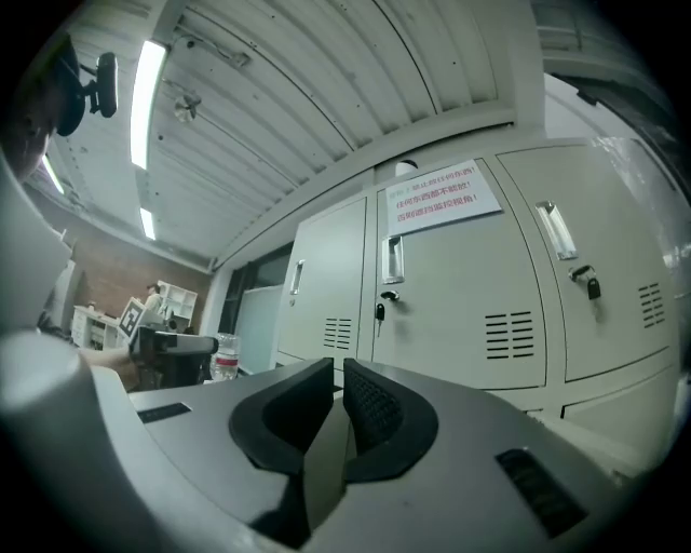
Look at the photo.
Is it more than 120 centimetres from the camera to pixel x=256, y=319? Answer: Yes
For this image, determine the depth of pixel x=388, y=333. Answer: 25.9 centimetres from the camera.
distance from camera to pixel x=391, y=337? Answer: That's 25.2 centimetres.
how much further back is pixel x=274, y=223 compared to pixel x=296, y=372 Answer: 179.9 centimetres behind.
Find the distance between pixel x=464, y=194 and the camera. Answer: Estimated at 24.1 centimetres.
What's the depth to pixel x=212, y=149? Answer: Pixel x=212, y=149 sits about 108.9 centimetres away.
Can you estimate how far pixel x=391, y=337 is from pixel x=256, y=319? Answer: 238.5 centimetres or so.
